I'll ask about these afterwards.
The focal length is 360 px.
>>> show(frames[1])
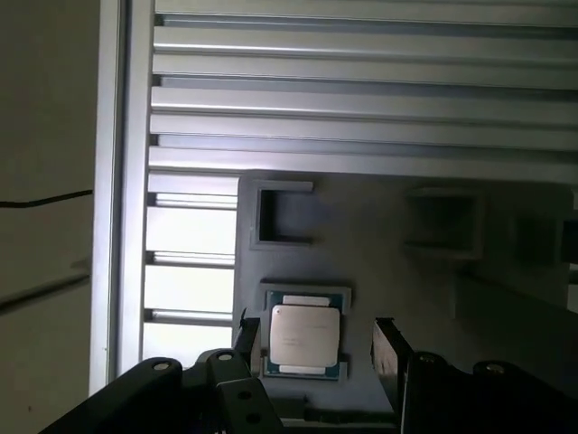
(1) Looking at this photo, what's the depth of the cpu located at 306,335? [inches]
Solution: 8.6 inches
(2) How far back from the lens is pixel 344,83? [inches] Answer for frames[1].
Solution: 9.2 inches
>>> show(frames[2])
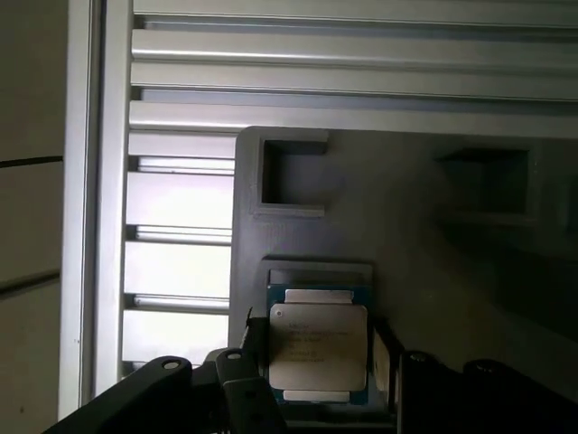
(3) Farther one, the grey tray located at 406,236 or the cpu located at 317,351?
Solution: the grey tray
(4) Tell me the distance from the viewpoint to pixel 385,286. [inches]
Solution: 7.6 inches
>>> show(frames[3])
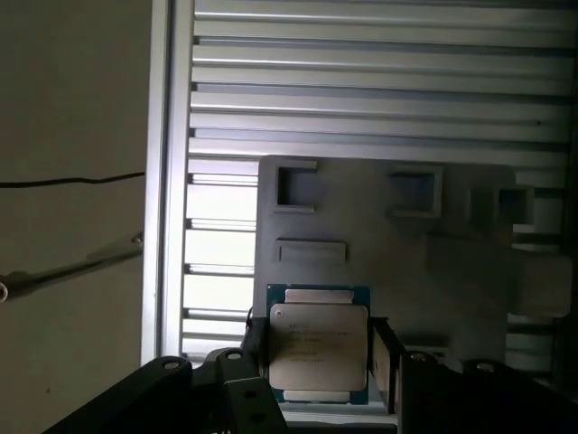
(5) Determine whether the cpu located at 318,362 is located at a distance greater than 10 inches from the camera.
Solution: nope
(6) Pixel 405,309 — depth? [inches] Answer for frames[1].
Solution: 9.1 inches
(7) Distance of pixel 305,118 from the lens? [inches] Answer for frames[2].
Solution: 7.8 inches
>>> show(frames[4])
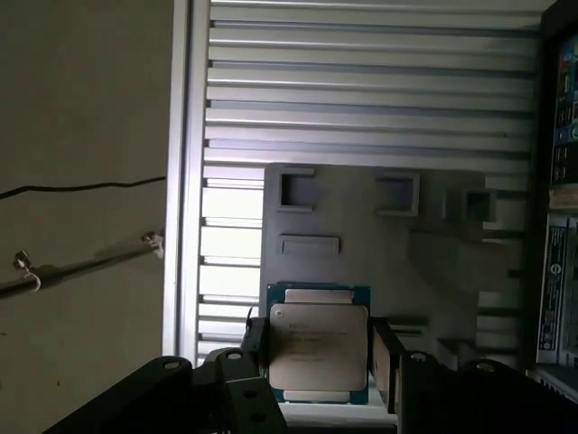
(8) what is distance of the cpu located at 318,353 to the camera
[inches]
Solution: 6.1 inches
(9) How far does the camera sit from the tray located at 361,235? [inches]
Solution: 13.9 inches
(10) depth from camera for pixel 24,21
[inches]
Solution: 46.7 inches
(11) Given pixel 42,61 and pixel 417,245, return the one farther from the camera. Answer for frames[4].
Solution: pixel 42,61
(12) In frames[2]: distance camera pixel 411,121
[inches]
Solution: 7.7 inches
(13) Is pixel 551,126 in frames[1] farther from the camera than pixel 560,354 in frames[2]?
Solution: yep
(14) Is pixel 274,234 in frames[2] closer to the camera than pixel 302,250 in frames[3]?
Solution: yep
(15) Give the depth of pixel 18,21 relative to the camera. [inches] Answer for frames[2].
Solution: 40.0 inches
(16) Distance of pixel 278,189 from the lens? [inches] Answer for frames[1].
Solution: 7.7 inches
